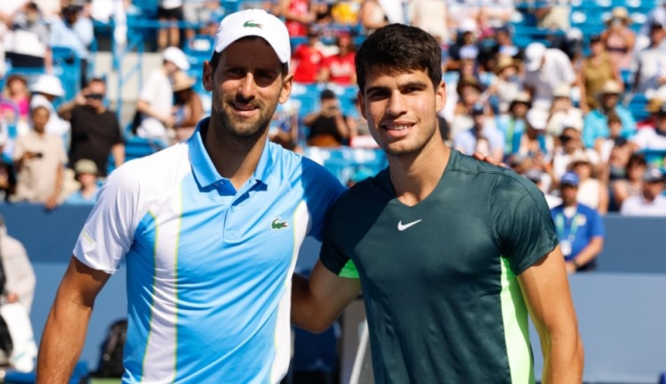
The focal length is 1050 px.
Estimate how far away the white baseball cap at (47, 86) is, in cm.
1152.3
